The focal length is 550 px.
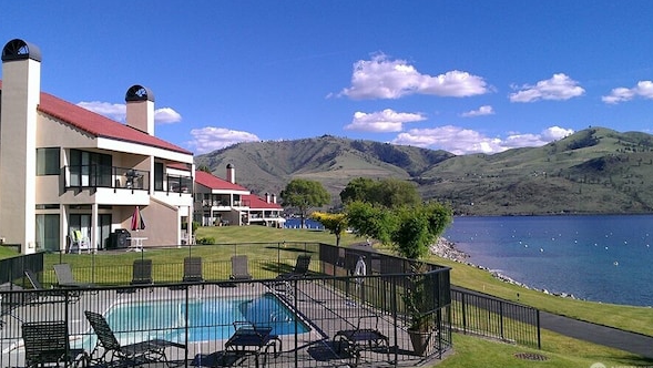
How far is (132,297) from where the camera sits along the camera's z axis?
16.1m

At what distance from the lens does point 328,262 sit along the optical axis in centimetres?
2255

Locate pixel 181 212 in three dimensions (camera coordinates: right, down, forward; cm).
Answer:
(-985, 192, 3724)

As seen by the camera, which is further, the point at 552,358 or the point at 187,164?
the point at 187,164

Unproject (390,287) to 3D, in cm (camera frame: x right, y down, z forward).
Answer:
(143, 230, 1212)

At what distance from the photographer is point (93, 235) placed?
28.8 meters

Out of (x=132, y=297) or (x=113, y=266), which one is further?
(x=113, y=266)

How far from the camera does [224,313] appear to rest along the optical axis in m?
15.5

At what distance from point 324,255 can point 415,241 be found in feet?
23.7

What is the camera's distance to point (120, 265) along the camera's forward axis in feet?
80.4

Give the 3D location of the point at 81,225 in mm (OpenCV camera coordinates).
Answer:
(-13128, 2233, 29451)

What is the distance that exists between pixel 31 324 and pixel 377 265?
1105 centimetres

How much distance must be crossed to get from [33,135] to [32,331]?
21.9m

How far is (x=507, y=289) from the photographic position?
32.7 metres

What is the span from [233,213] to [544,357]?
220ft

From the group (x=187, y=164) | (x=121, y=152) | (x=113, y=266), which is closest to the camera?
(x=113, y=266)

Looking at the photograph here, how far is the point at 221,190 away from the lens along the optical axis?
70.7 m

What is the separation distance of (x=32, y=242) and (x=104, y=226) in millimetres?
4570

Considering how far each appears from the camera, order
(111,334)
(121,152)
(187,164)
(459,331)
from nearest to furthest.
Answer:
(111,334) < (459,331) < (121,152) < (187,164)

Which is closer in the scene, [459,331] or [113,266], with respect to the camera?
[459,331]

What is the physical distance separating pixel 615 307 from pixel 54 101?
33.3m

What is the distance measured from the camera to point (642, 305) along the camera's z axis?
35283 mm

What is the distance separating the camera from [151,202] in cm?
3301
